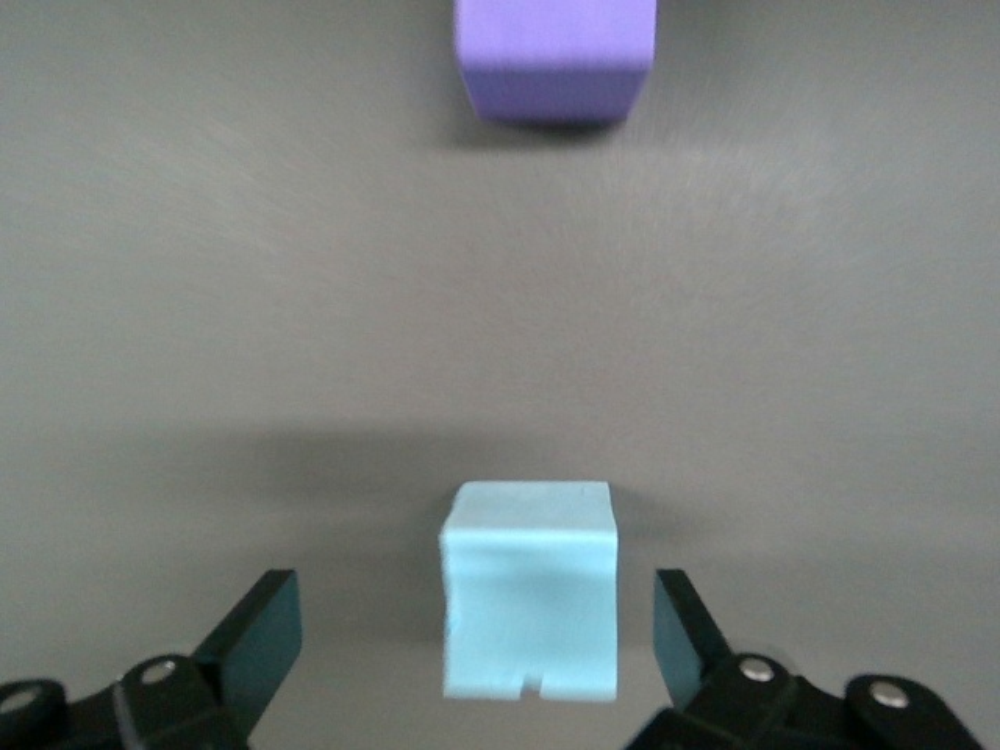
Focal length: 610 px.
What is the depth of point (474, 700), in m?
0.281
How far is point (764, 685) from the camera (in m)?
0.099
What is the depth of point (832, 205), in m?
0.247
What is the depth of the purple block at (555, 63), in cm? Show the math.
Real size ≈ 6.6 cm
Endpoints: (458, 63), (652, 63)
Apparent size = 652 - 458 = 194 px
Depth = focal length · real size / apparent size = 610 · 6.6 / 194 = 20.8 cm
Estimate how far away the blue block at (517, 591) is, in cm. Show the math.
Real size ≈ 5.7 cm
Endpoints: (444, 591), (616, 591)
Apparent size = 616 - 444 = 172 px
Depth = focal length · real size / apparent size = 610 · 5.7 / 172 = 20.2 cm
